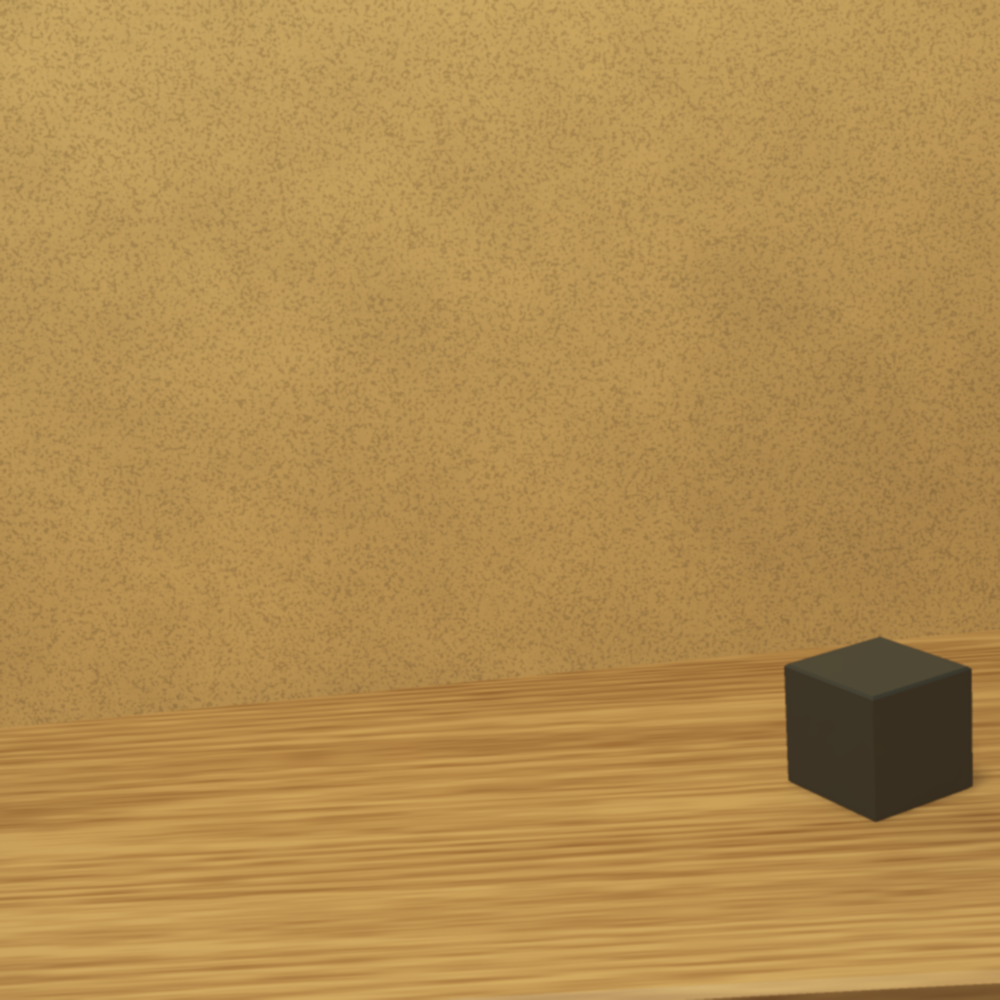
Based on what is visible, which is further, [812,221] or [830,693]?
[812,221]

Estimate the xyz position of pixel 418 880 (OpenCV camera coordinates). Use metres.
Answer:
(-0.020, 0.091, 0.413)

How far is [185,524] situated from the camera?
527 millimetres

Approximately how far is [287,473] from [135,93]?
120 millimetres

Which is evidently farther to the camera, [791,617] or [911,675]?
[791,617]

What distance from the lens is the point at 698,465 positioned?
536 mm

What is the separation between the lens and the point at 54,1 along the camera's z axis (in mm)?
488

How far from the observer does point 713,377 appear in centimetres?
53.0

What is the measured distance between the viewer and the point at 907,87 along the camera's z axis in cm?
51.5

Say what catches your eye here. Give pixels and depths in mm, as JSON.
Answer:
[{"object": "block", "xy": [879, 727], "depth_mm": 419}]

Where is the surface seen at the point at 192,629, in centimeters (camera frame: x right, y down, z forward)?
(-9.6, 4.0, 53.5)

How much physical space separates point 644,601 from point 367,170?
160 mm

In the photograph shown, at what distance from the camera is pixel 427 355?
521 mm

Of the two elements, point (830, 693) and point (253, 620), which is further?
point (253, 620)

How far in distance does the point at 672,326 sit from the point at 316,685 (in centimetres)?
15.8

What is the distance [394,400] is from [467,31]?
111 millimetres

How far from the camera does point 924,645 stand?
0.548m

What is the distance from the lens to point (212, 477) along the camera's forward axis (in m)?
0.524
